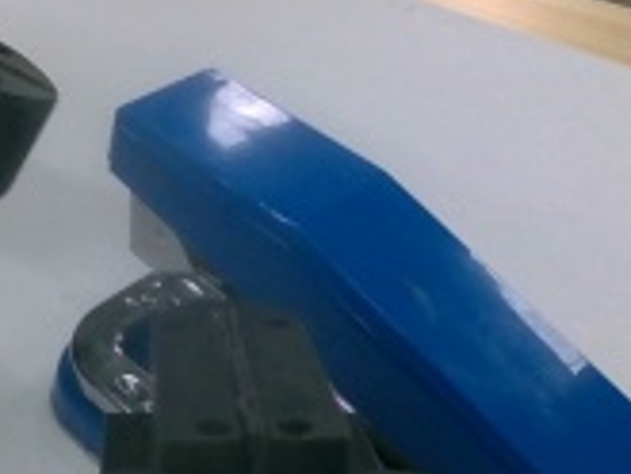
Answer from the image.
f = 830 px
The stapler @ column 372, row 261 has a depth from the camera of 12.1 cm.
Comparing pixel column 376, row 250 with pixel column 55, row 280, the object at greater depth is pixel column 55, row 280.
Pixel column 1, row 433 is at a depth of 15.3 cm.
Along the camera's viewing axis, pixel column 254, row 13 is 31.4 cm out.
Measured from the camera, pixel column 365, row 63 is 28.9 cm away.
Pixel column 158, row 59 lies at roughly 28.1 cm from the camera.
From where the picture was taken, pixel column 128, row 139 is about 13.4 cm away.
